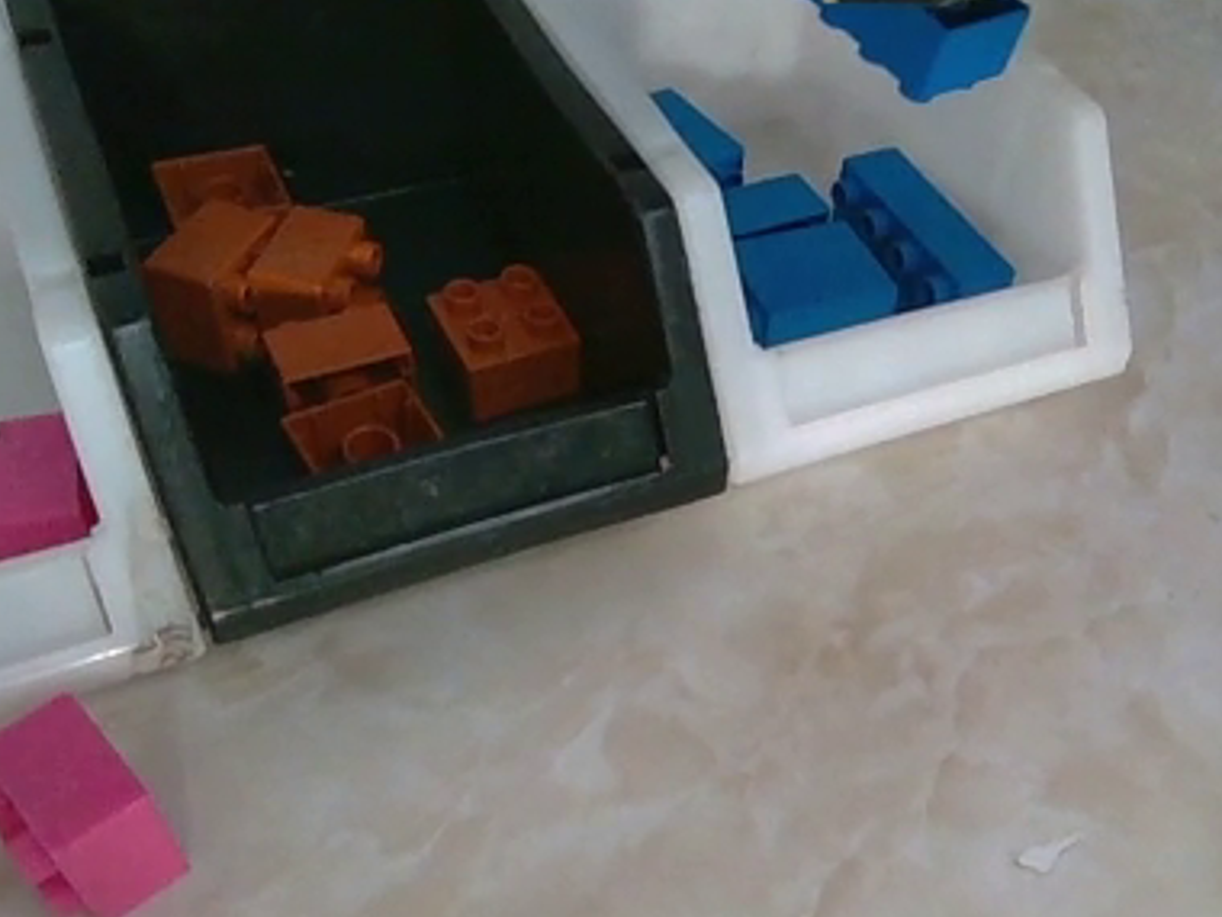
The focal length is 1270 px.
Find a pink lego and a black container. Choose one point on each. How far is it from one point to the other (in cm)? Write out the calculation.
Pink lego: pixel (75, 818), depth ≈ 22.9 cm
Black container: pixel (381, 56), depth ≈ 36.0 cm
Gap in the image plane ≈ 19.7 cm
Depth gap = 36.0 − 22.9 = 13.1 cm
Distance = √(gap in the image plane² + depth gap²) = √(19.7² + 13.1²) = 23.7 cm
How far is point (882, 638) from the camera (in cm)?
31.1
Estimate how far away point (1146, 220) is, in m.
0.431
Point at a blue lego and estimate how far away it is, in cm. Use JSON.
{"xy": [924, 242], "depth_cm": 35.3}
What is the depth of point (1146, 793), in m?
0.291
